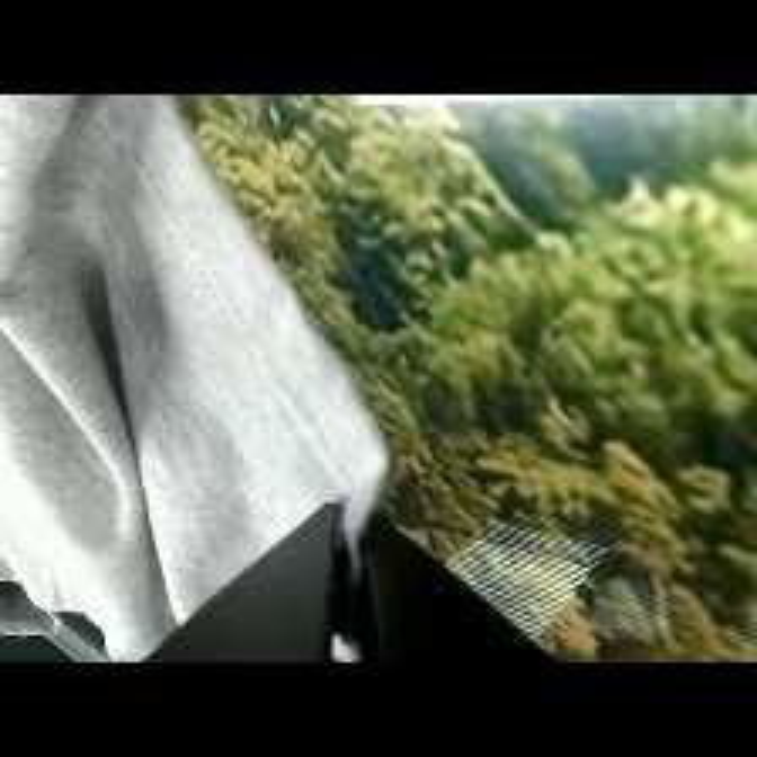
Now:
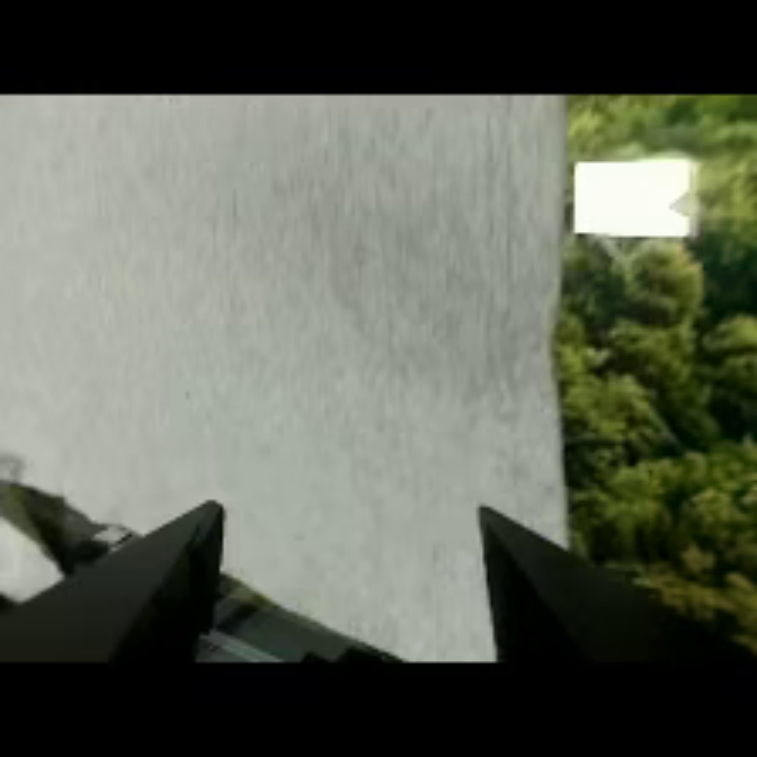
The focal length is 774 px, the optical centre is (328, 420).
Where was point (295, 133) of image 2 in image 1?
out of view
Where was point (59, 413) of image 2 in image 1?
out of view
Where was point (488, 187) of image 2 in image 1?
out of view
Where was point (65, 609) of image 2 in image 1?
on the gripper
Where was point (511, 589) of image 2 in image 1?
on the gripper
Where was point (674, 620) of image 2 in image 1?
on the gripper
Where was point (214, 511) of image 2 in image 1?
on the gripper
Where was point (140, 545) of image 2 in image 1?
on the gripper
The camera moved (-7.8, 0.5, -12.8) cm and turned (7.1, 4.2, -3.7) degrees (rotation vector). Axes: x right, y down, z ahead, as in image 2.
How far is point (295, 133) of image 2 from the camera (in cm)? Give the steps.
Same point in image 1: out of view, so can't triangulate
Estimated depth ~ 26.1 cm
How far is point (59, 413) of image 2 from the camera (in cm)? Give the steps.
Same point in image 1: out of view, so can't triangulate
Estimated depth ~ 44.4 cm
